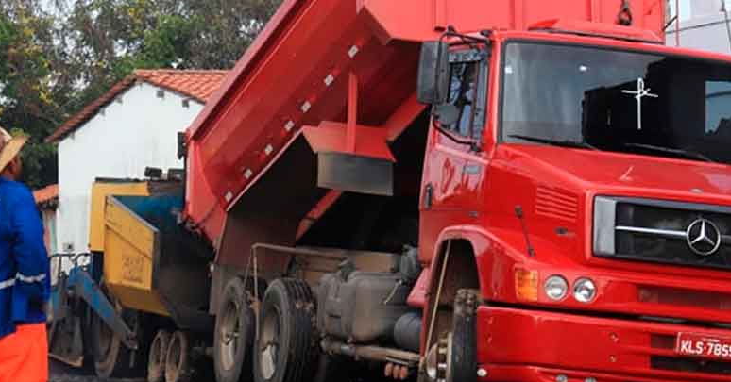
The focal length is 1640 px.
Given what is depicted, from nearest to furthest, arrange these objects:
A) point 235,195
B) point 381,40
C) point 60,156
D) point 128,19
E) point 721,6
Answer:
point 381,40
point 235,195
point 721,6
point 60,156
point 128,19

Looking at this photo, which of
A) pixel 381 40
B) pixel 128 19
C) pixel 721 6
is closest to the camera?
pixel 381 40

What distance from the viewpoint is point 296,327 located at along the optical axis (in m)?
12.9

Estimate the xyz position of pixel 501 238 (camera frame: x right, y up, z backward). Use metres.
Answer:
(0.80, -0.28, -9.68)

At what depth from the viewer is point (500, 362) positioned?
30.5 feet

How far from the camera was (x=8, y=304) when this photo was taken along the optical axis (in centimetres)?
730

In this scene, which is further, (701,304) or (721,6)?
(721,6)

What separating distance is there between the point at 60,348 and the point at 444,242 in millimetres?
9973

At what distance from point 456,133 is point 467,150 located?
0.26m

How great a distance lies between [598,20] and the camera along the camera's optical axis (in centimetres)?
1172

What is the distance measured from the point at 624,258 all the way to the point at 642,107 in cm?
140

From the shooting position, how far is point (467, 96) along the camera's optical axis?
10549mm

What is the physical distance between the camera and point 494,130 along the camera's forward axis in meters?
10.2

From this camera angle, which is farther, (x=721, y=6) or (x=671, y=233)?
(x=721, y=6)

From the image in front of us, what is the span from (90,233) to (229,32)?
28603mm

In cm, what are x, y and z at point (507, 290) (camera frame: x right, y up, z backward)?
(80, -57, -934)

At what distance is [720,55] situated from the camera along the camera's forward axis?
10656 millimetres

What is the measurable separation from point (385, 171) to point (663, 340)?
3.67 metres

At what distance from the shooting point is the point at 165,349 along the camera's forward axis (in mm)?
16487

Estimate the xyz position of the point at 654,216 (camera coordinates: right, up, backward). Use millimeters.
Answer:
(1623, -143, -9282)

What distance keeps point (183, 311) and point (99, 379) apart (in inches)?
83.5

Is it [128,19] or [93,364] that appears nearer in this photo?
[93,364]

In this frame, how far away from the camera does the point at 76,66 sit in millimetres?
46604
